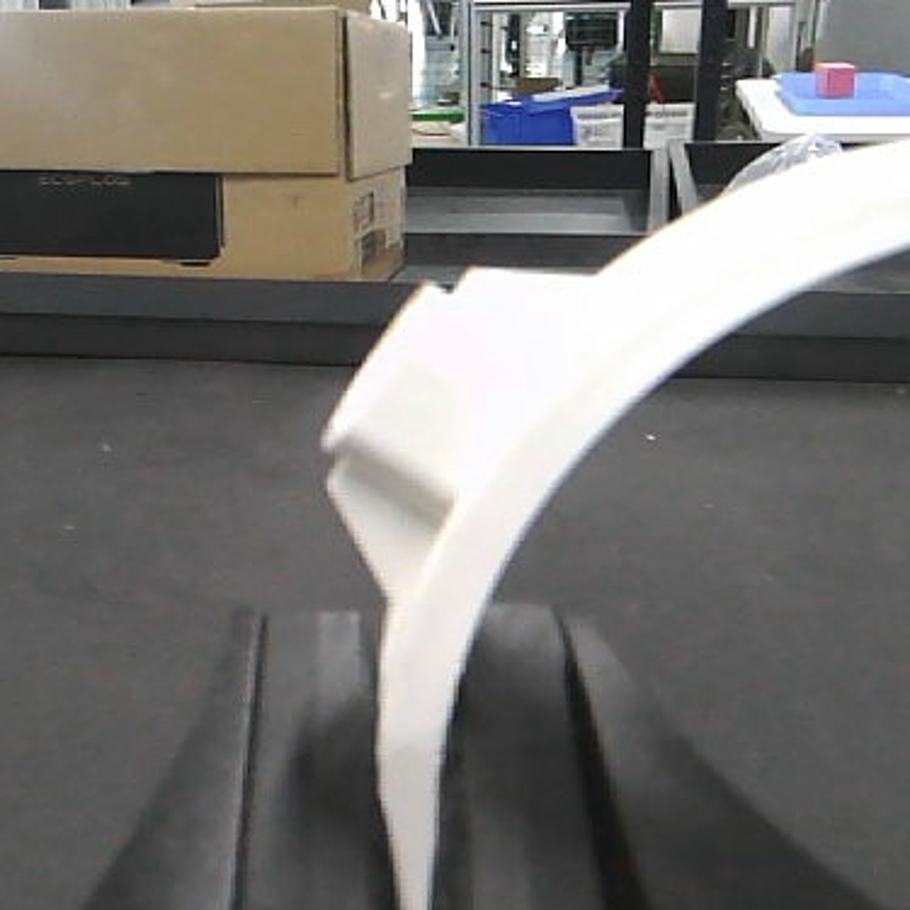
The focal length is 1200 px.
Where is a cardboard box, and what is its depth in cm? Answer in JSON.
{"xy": [44, 141], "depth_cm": 99.7}
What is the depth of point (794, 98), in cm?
208.4
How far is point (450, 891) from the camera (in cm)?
7.7
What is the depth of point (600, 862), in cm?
7.9
